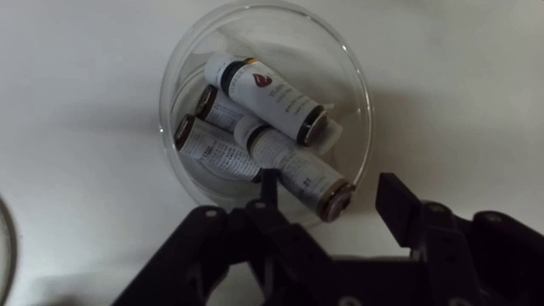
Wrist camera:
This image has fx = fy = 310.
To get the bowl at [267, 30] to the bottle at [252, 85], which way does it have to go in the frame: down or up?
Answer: Down
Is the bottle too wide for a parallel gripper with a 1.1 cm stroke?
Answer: Yes
